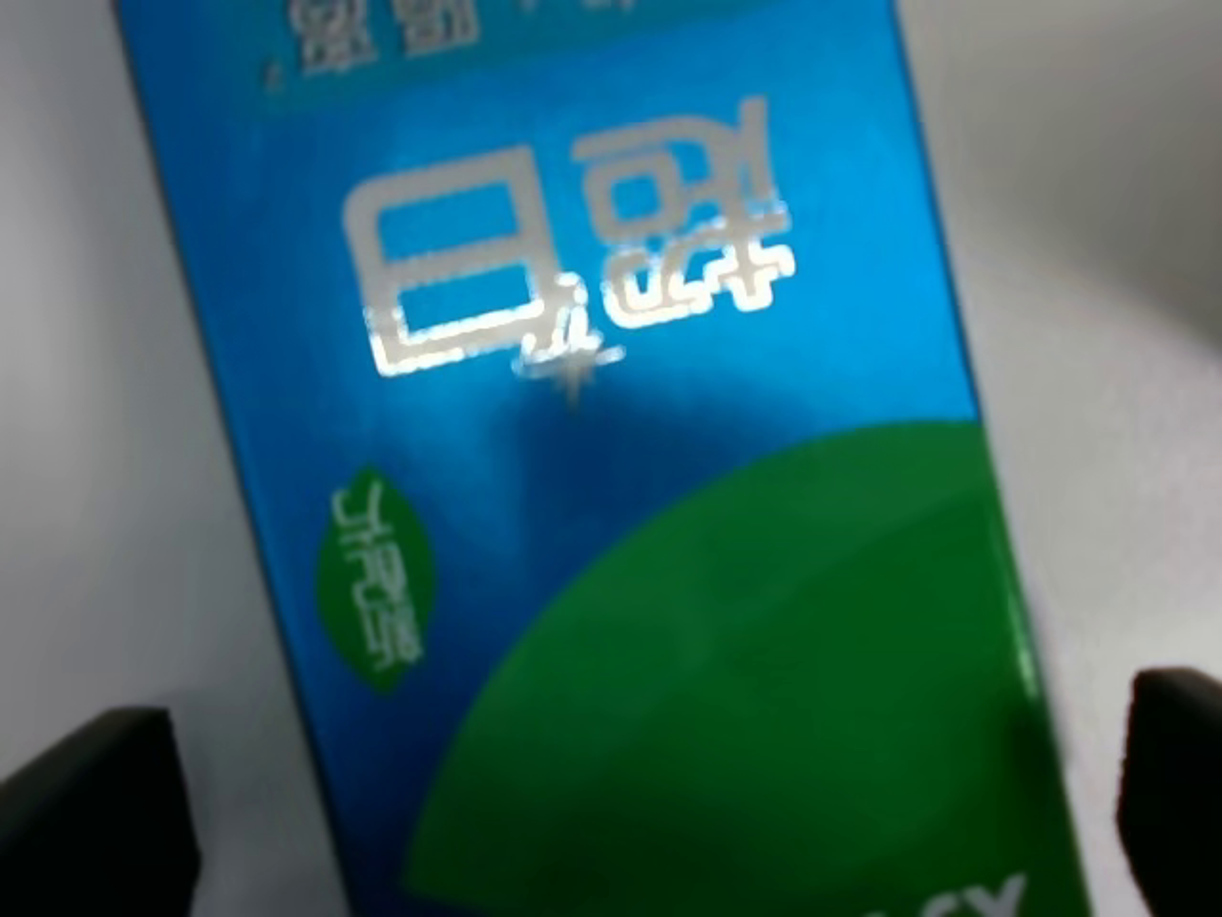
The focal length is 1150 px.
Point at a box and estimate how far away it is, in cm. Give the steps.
Position in the image: (569, 285)
Edges: (259, 532), (970, 378)
Span in the image = √((970 − 259)² + (532 − 378)²) = 727 px
Real span ≈ 5.3 cm
Distance = focal length × real span / span in the image = 1150 × 5.3 / 727 = 8.4 cm
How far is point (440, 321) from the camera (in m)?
0.084
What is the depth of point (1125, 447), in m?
0.130
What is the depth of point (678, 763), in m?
0.086
